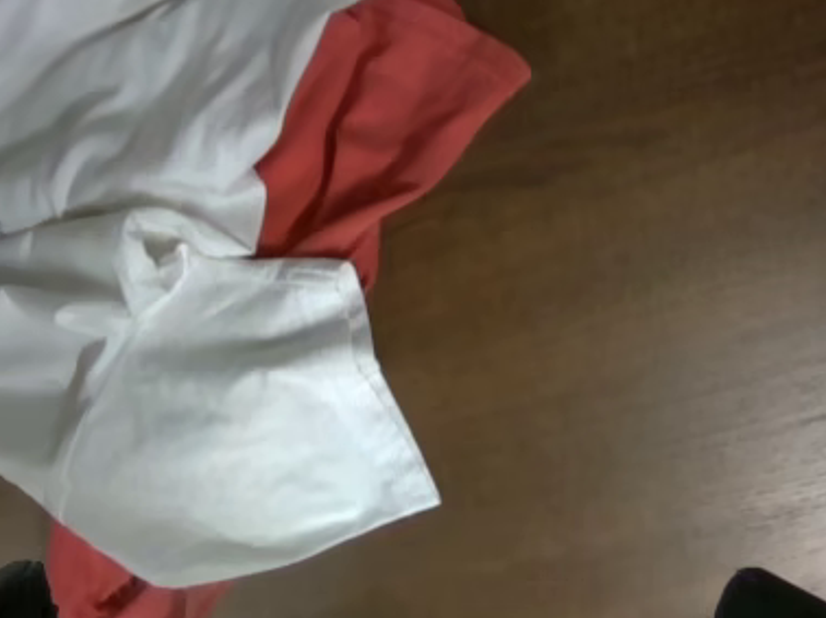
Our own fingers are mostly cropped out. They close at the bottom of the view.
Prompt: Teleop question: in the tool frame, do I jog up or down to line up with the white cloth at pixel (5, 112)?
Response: In the end effector's frame, the vertical direction toward the white cloth at pixel (5, 112) is up.

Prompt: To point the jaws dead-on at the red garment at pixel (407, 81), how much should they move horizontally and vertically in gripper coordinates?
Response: Go 0.8 cm to the right and 4.5 cm up.

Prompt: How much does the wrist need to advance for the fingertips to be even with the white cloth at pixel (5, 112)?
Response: Around 30.3 cm to go.

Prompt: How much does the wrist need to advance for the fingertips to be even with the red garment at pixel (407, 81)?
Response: Around 27.5 cm to go.

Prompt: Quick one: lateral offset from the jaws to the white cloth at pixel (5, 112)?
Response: It's 19.6 cm to the left.

